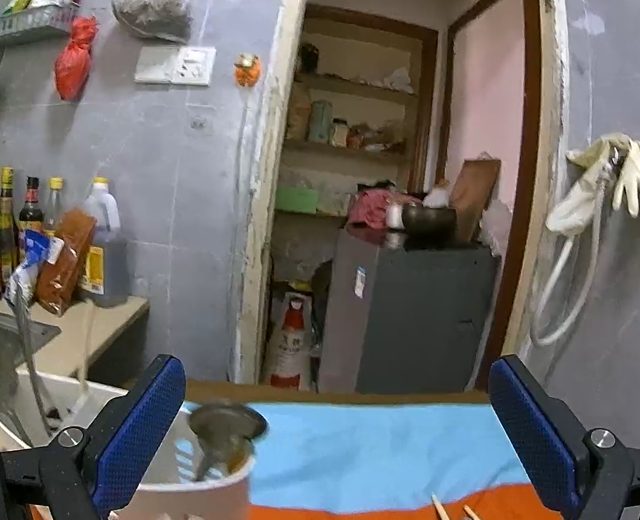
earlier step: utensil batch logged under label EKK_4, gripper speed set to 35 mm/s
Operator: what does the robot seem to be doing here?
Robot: it looks like it's handling kitchen utensils around a white basket, though the gripper is empty right now.
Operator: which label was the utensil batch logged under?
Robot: the utensil batch was logged under EKK_4.
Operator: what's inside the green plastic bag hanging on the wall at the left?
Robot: that hanging bag is red, not green
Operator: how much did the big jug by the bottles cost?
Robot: i can't tell its price from a photo.
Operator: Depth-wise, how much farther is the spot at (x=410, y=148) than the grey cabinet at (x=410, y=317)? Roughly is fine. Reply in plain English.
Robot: 81 centimetres, approximately.
